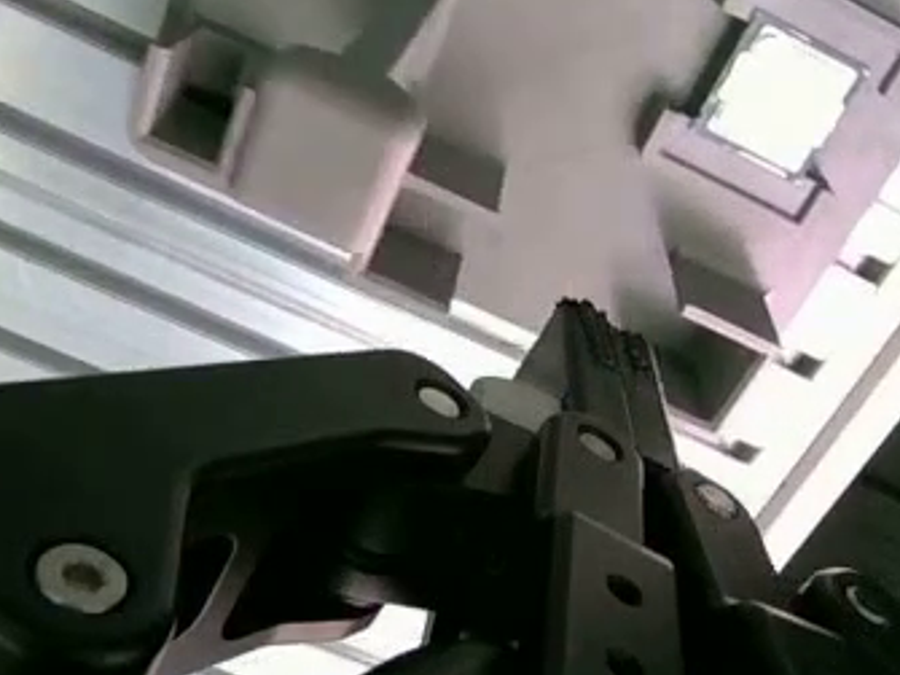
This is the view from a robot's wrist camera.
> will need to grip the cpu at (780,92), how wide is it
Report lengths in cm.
Roughly 3.5 centimeters.
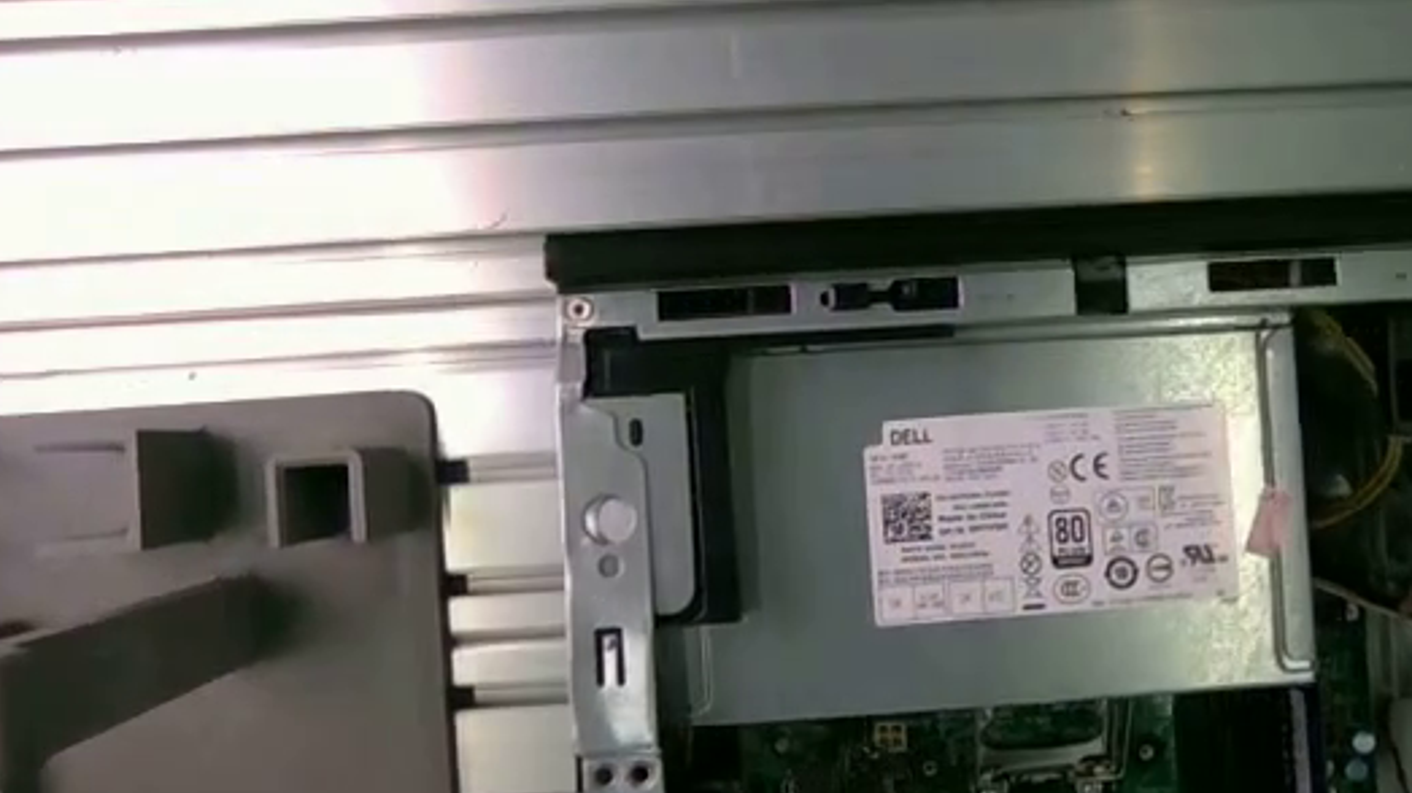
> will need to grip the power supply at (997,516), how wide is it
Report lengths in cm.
Roughly 7.8 centimeters.
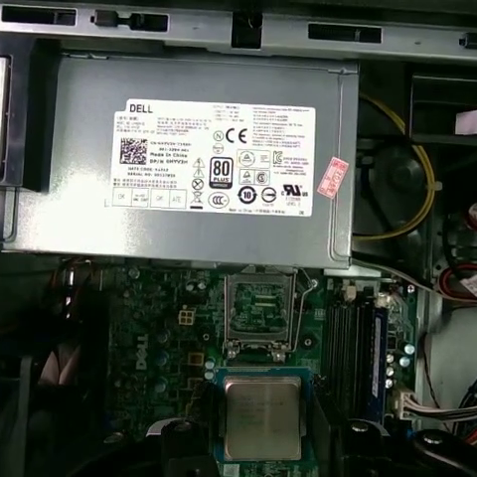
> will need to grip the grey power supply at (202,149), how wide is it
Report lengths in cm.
Roughly 7.9 centimeters.
